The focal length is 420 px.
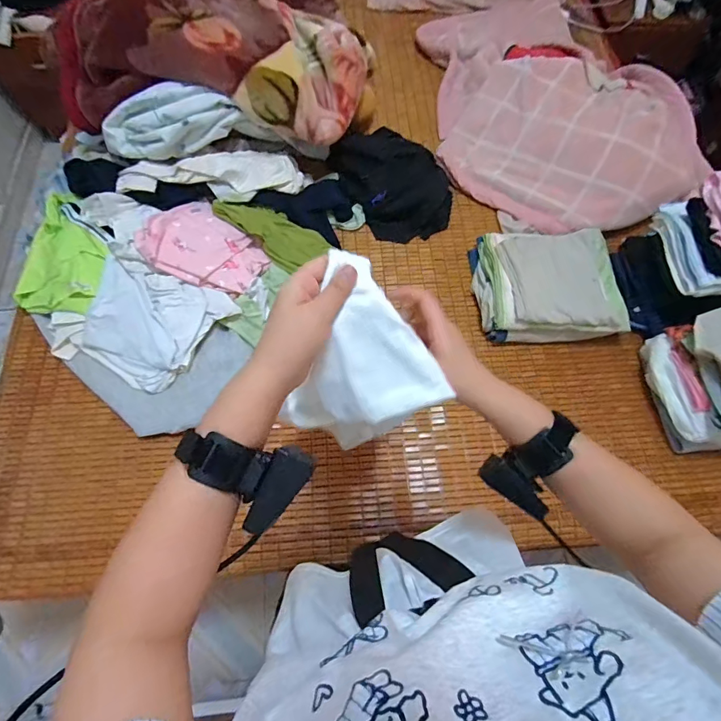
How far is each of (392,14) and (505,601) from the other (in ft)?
6.37

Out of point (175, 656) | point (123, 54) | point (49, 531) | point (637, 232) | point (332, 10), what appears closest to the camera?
point (175, 656)

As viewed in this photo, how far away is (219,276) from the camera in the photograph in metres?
0.95

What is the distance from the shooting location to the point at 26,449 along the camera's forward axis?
0.86 metres

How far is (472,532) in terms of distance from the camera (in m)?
0.52

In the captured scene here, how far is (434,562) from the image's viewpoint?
0.42m

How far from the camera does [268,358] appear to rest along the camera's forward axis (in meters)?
0.33

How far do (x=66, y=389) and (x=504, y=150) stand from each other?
1277 millimetres

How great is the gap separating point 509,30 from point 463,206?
71.4cm

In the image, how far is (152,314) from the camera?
881 millimetres

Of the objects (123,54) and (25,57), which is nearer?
(123,54)

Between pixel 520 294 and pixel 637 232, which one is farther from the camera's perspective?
pixel 637 232

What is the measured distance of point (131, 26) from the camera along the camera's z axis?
36.71 inches

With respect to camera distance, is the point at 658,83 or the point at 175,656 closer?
the point at 175,656

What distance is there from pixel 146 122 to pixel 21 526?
0.88 meters

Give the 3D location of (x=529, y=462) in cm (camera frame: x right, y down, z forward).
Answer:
(15.9, 9.6, 39.1)

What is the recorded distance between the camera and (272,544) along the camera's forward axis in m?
0.78

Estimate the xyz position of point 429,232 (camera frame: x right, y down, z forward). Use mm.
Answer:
(183, -334, 1106)

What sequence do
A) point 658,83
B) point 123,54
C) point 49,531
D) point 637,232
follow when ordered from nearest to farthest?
point 49,531 → point 123,54 → point 637,232 → point 658,83

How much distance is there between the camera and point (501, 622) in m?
0.27

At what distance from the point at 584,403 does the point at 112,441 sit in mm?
1053

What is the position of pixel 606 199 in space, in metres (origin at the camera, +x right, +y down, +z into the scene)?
(0.648, -0.421, 1.100)

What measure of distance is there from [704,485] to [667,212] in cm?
63.0
